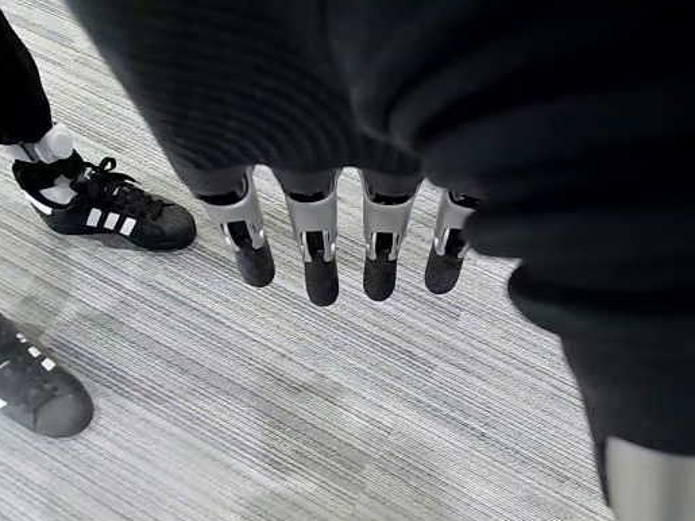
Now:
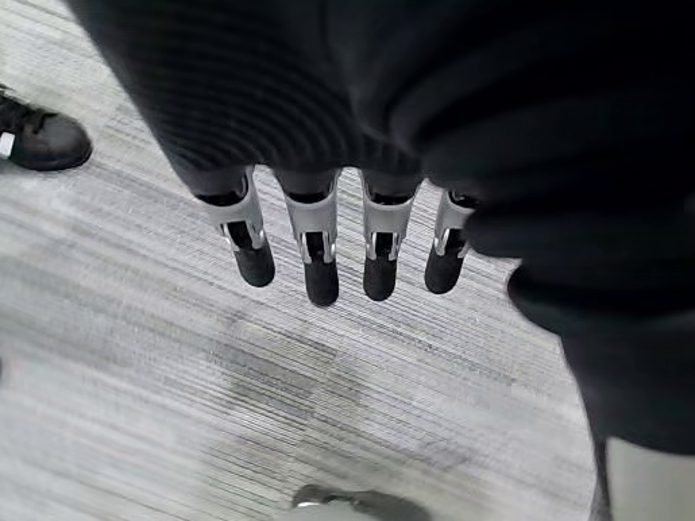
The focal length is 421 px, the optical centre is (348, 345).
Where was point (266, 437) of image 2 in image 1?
[317, 508]
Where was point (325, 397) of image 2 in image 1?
[377, 474]
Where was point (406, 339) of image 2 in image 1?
[460, 425]
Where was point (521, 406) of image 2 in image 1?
[574, 507]
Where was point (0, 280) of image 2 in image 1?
[105, 337]
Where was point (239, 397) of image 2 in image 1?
[296, 464]
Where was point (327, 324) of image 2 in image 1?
[384, 403]
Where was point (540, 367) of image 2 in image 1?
[594, 468]
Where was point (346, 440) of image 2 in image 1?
[393, 520]
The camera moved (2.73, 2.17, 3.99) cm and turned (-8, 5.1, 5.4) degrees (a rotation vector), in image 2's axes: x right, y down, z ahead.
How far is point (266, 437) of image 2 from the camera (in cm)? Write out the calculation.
Match in image 1: (317, 508)
Lens distortion: small
With the camera's turn undone = (317, 508) rotated by (8, -5.1, -5.4) degrees = (293, 448)
Disparity in x = 293 - 266 = 27 px
Pixels from centre = 293 - 348 = -55 px
Depth = (focal length * move right - pixels from centre * move ahead) / disparity = (421 * 2.73 - (-55) * 3.99) / 27 = (1149.33 - (-219.45)) / 27 = 1368.78 / 27 = 50.7 cm
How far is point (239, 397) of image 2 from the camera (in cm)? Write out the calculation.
Match in image 1: (296, 464)
Lens distortion: small
With the camera's turn undone = (296, 464) rotated by (8, -5.1, -5.4) degrees = (268, 410)
Disparity in x = 268 - 239 = 29 px
Pixels from centre = 268 - 348 = -80 px
Depth = (focal length * move right - pixels from centre * move ahead) / disparity = (421 * 2.73 - (-80) * 3.99) / 29 = (1149.33 - (-319.2)) / 29 = 1468.53 / 29 = 50.6 cm
